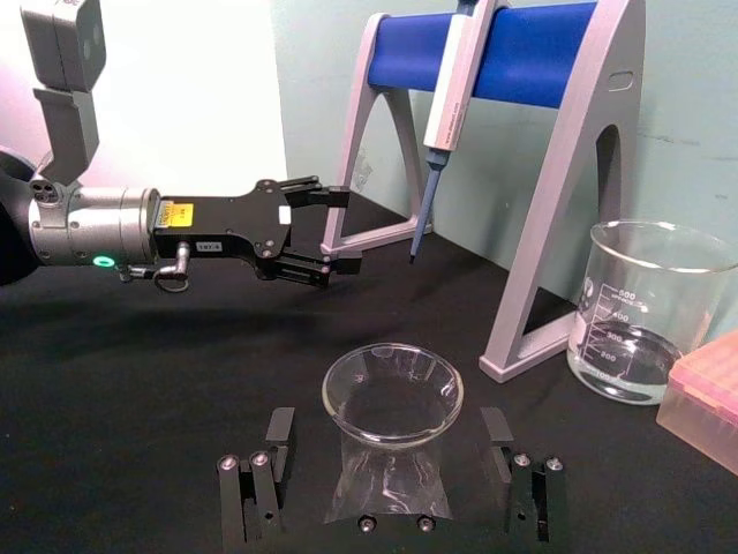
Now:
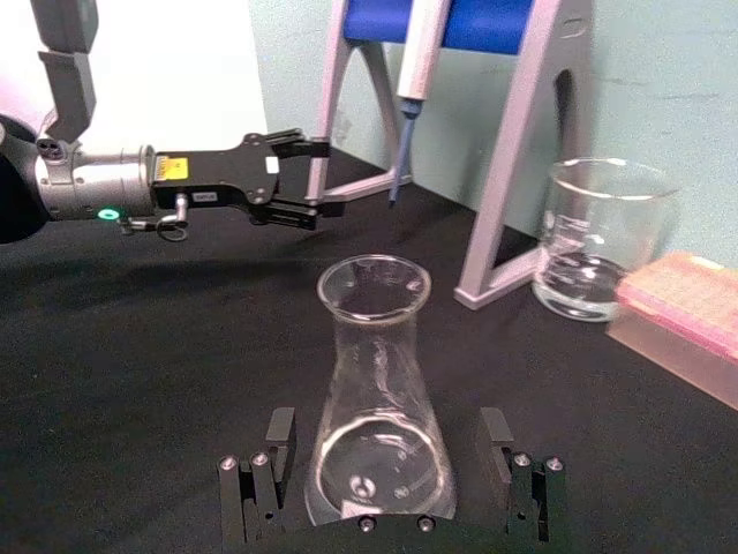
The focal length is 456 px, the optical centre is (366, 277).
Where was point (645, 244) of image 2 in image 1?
[701, 322]
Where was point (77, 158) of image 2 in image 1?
[74, 201]
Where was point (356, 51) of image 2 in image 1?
[382, 97]
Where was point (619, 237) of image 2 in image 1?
[672, 313]
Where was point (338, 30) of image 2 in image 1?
[363, 75]
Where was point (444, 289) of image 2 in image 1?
[468, 356]
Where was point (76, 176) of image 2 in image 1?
[71, 220]
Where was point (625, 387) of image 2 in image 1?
[683, 493]
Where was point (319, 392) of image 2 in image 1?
[321, 477]
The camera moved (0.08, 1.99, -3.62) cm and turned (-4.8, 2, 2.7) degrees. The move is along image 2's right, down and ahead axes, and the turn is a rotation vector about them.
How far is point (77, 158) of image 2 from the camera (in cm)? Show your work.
In image 1: (74, 201)
Lens distortion: small
Corrected for the turn = (74, 201) rotated by (4.8, -2, -2.7) degrees = (42, 174)
Shift in x = 42 - 77 = -35 px
Pixels from centre = 42 - 366 = -324 px
Depth = (focal length × move right - pixels from centre × move ahead) / shift = (456 × 0.08 - (-324) × (-3.62)) / (-35) = (36.48 - 1172.88) / (-35) = -1136.4 / (-35) = 32.5 cm
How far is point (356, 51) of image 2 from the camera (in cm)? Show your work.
In image 1: (382, 97)
Lens distortion: small
Corrected for the turn = (382, 97) rotated by (4.8, -2, -2.7) degrees = (357, 51)
Shift in x = 357 - 356 = 1 px, too small to triangulate
Estimated depth ≈ 68.6 cm
